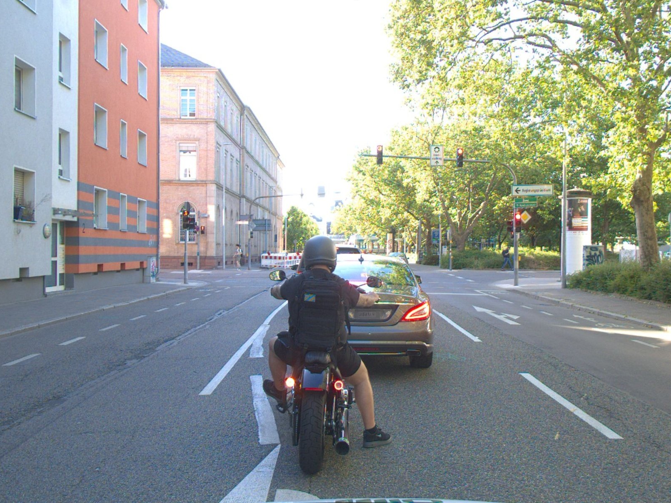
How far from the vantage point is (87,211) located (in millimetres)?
22609

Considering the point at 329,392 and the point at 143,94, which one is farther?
the point at 143,94

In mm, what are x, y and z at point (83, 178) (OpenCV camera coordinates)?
(-8225, -2282, 22339)

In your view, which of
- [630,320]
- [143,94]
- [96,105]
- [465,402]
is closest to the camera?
[465,402]

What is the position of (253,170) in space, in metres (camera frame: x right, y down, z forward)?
(-8.09, -7.54, 66.65)

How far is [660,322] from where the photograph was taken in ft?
47.7

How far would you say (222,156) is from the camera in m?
51.3

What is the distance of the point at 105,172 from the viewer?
2436 centimetres

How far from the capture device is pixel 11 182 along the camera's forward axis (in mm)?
17452

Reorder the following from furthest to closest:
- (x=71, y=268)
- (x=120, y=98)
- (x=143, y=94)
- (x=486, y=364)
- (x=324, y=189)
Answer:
(x=324, y=189) > (x=143, y=94) > (x=120, y=98) > (x=71, y=268) > (x=486, y=364)

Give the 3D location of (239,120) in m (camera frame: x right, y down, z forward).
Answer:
(-8.47, -11.03, 59.94)

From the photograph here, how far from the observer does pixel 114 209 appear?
83.4ft

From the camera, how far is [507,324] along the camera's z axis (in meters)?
14.2

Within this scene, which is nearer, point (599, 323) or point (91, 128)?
point (599, 323)

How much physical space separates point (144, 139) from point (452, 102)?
13813 millimetres

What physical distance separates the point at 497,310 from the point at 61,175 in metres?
13.9

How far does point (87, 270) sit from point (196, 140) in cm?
2702

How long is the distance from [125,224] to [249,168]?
3801 cm

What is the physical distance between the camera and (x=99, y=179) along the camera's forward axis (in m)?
23.8

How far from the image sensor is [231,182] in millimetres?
56676

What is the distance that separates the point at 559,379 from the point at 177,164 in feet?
142

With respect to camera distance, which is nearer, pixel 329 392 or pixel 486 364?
pixel 329 392

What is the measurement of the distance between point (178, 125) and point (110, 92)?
938 inches
